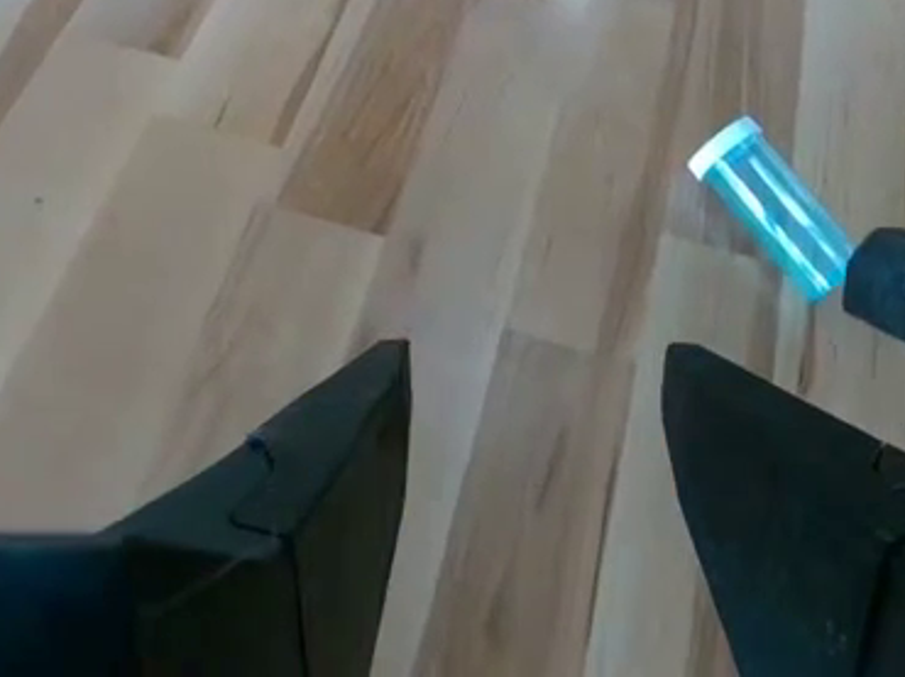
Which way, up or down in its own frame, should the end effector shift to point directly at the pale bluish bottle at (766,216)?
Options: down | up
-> down
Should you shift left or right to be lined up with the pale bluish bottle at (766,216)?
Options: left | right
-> right
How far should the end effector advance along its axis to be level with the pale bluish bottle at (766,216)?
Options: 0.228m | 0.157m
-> 0.157m
